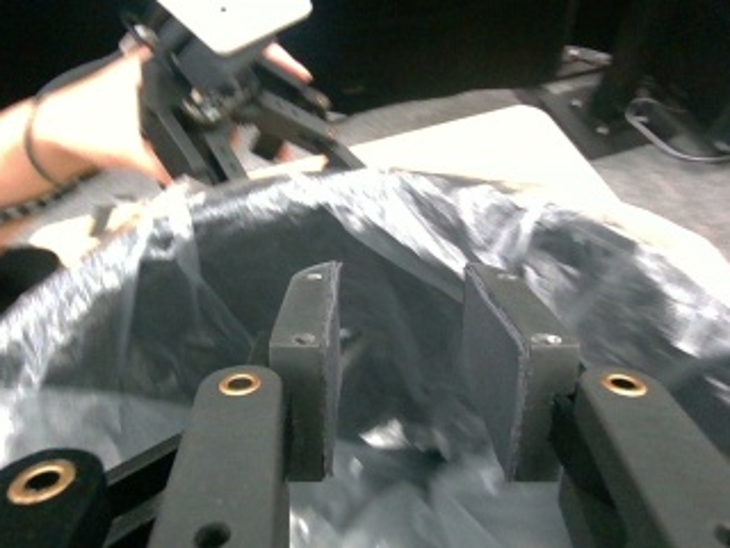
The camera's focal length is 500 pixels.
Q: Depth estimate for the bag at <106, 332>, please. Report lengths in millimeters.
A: roughly 164 mm
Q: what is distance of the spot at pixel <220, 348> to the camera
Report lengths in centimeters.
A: roughly 19.6 cm
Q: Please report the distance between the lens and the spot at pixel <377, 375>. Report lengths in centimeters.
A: roughly 23.0 cm
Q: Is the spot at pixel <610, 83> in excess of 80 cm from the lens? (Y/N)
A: Y
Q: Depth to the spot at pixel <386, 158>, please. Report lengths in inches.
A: roughly 22.1 in
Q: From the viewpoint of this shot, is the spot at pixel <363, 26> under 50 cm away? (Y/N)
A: N
